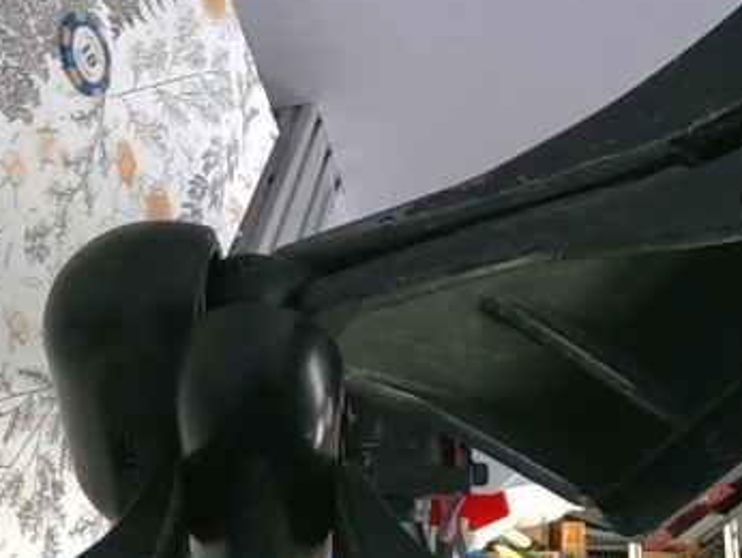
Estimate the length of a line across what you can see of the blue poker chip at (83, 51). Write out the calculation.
Actual size ≈ 3.9 cm
Endpoints: (79, 16), (90, 95)
Apparent size = sqrt((90 - 79)^2 + (95 - 16)^2) = 80 px
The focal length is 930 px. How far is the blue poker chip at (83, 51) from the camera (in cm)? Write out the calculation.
Distance from the camera = focal length * actual size / apparent size = 930 * 3.9 / 80 = 45.3 cm
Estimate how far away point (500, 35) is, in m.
0.672
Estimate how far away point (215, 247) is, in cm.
14.1
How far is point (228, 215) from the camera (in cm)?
59.9
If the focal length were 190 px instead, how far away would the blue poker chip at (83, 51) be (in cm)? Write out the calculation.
Distance from the camera = focal length * actual size / apparent size = 190 * 3.9 / 80 = 9.3 cm
